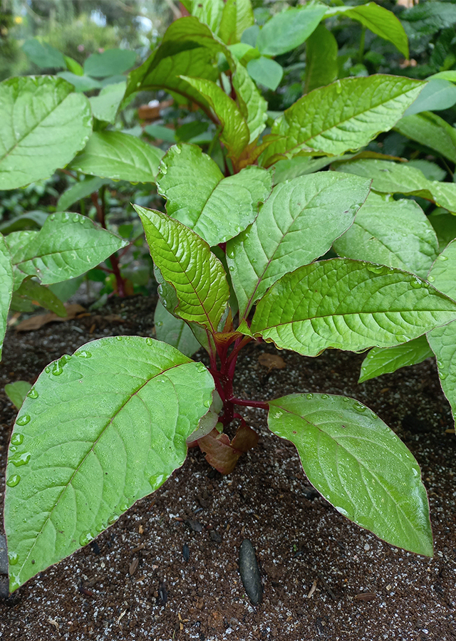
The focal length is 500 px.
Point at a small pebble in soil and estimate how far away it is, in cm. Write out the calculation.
Pixel: (250, 572)
Edge pixels: (244, 539), (256, 605)
Size in the image = sqrt((256 - 244)**2 + (605 - 539)**2) = 67 px
Real size ~ 3.2 cm
Distance = focal length * real size / size in the image = 500 * 3.2 / 67 = 23.9 cm
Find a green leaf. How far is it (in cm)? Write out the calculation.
Pixel: (96, 443)
Edge pixels: (11, 590), (171, 347)
Size in the image = sqrt((171 - 11)**2 + (590 - 347)**2) = 291 px
Real size ~ 11.0 cm
Distance = focal length * real size / size in the image = 500 * 11.0 / 291 = 18.9 cm
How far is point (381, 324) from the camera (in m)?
0.203
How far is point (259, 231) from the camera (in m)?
0.261
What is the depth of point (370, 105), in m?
0.289
